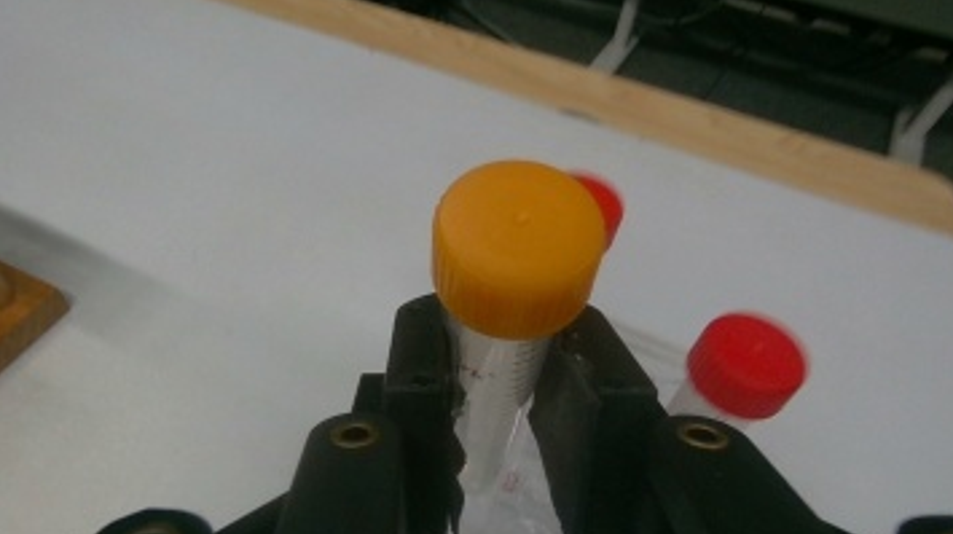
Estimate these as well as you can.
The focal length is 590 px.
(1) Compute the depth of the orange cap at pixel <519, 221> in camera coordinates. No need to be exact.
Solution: Estimated at 2 inches.
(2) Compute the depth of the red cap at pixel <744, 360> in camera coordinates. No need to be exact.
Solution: Estimated at 5 inches.
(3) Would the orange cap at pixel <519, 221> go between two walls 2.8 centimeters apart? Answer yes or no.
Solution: Yes
